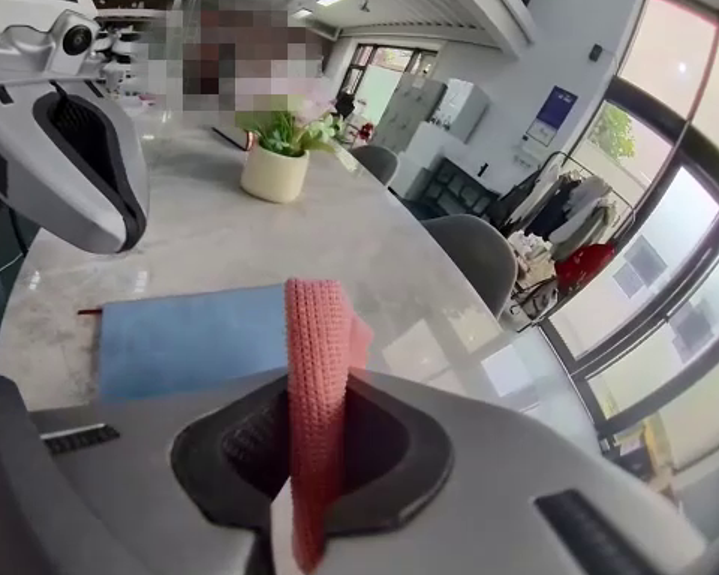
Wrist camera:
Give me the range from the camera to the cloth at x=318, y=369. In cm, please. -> Roughly 7.7 cm.
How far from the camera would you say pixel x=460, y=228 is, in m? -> Pixel x=460, y=228 sits about 0.657 m away.
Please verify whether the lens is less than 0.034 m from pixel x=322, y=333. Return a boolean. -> false
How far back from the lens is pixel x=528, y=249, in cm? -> It's 247.8 cm away.
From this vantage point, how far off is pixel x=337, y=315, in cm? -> Approximately 8.7 cm.
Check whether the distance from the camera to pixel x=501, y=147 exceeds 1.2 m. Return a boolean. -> true
